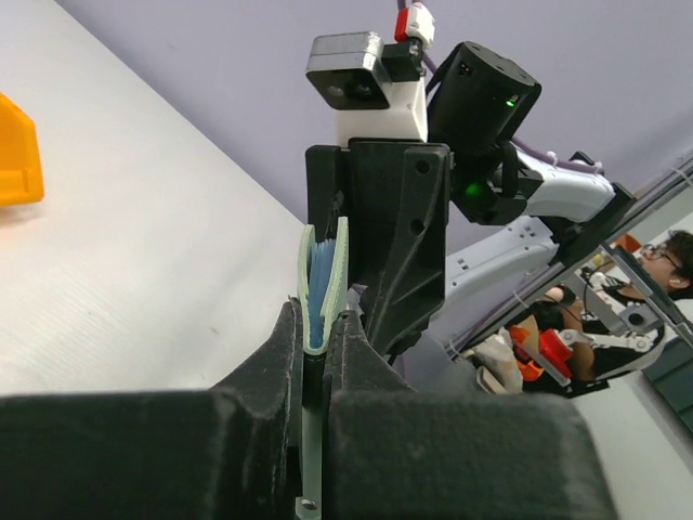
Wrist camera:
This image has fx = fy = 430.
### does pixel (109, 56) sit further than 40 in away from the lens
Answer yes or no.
no

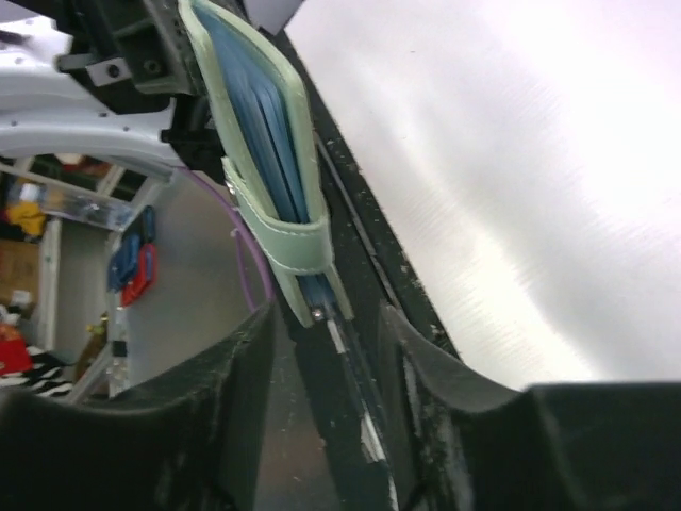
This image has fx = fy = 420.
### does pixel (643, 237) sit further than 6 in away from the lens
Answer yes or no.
yes

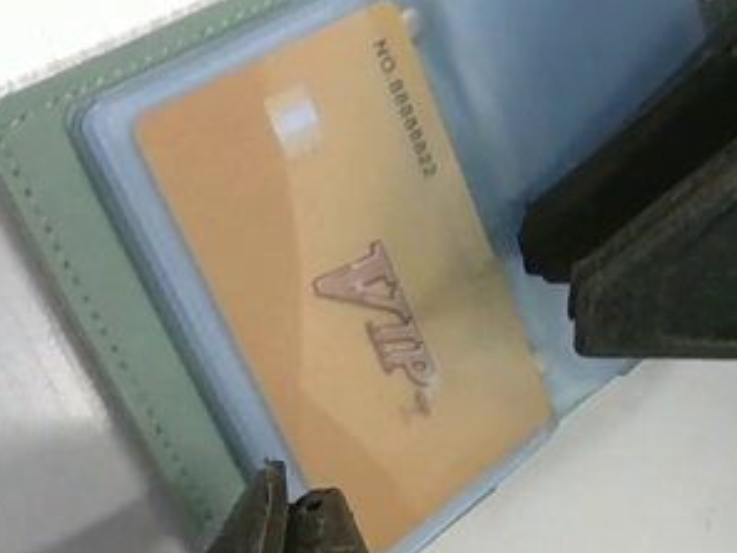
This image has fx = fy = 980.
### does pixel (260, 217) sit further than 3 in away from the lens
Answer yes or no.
yes

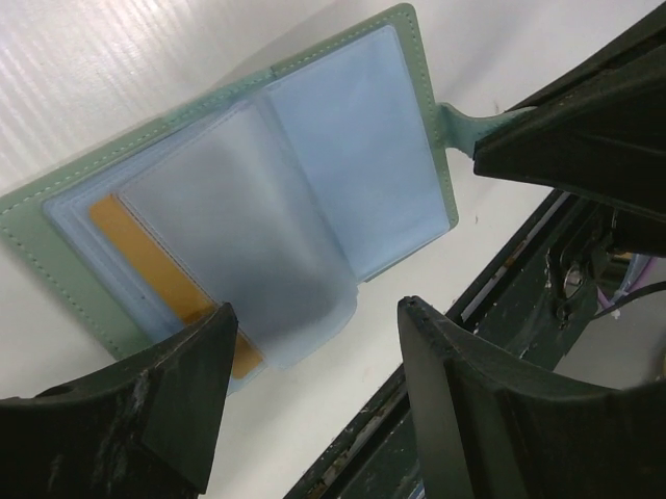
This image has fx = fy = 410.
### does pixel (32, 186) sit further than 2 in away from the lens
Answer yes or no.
yes

